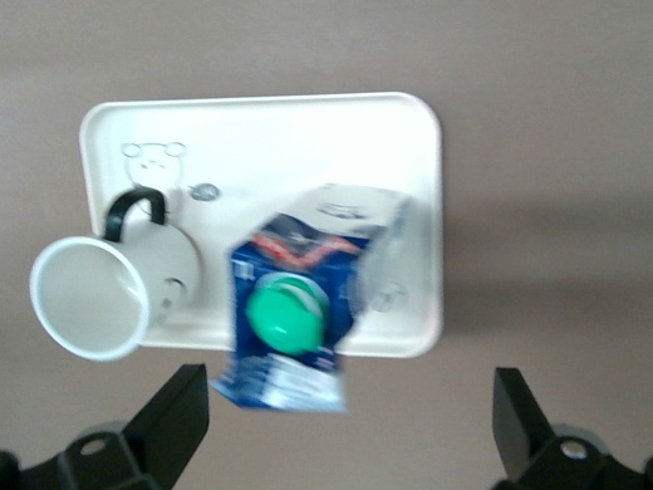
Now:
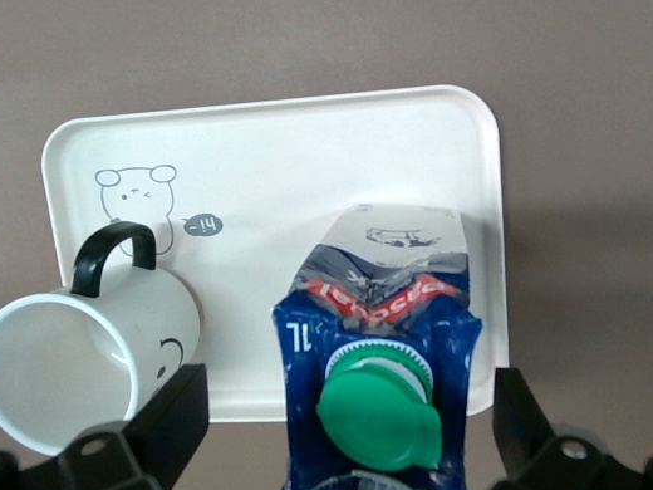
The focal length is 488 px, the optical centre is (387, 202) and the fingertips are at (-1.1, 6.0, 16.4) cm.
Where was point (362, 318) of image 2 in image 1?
[290, 262]
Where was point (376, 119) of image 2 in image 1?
[344, 116]
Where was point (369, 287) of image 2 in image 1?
[308, 244]
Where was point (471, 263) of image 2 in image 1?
[406, 235]
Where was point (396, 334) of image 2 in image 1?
[307, 273]
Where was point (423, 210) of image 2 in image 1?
[375, 191]
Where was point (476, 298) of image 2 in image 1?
[417, 263]
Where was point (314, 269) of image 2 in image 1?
[267, 229]
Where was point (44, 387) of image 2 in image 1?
[79, 307]
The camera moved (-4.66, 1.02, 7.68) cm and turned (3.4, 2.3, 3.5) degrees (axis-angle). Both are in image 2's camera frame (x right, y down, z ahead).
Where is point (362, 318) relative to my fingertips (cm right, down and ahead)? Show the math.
In image 1: (290, 262)
Lens distortion: small
With the camera's turn undone = (290, 262) rotated by (-3.4, -2.3, -3.5) degrees = (273, 299)
Parallax in x = 273 - 362 = -89 px
Pixels from centre = 273 - 387 = -114 px
Depth = (focal length * move right - pixels from centre * move ahead) / parallax = (488 * (-4.66) - (-114) * 7.68) / (-89) = (-2274.08 - (-875.52)) / (-89) = -1398.56 / (-89) = 15.7 cm
Right of the camera = (x - centre x) * depth / focal length = (362 - 387) * 15.7 / 488 = -0.8 cm
Down from the camera = (y - centre y) * depth / focal length = (318 - 202) * 15.7 / 488 = 3.7 cm
From the fingertips = (right, down, depth) - fingertips = (-0.8, 3.7, 15.7) - (-1.1, 6.0, 16.4) = (0.3, -2.3, -0.7) cm
Would the fingertips close on that exact spot? no
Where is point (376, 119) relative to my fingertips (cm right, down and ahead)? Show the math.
In image 1: (344, 116)
Lens distortion: small
With the camera's turn undone = (344, 116) rotated by (-3.4, -2.3, -3.5) degrees = (320, 149)
Parallax in x = 320 - 376 = -56 px
Pixels from centre = 320 - 387 = -67 px
Depth = (focal length * move right - pixels from centre * move ahead) / parallax = (488 * (-4.66) - (-67) * 7.68) / (-56) = (-2274.08 - (-514.56)) / (-56) = -1759.52 / (-56) = 31.4 cm
Right of the camera = (x - centre x) * depth / focal length = (376 - 387) * 31.4 / 488 = -0.7 cm
Down from the camera = (y - centre y) * depth / focal length = (119 - 202) * 31.4 / 488 = -5.3 cm
From the fingertips = (right, down, depth) - fingertips = (-0.7, -5.3, 31.4) - (-1.1, 6.0, 16.4) = (0.4, -11.3, 15.0) cm
Would the fingertips close on that exact spot? no
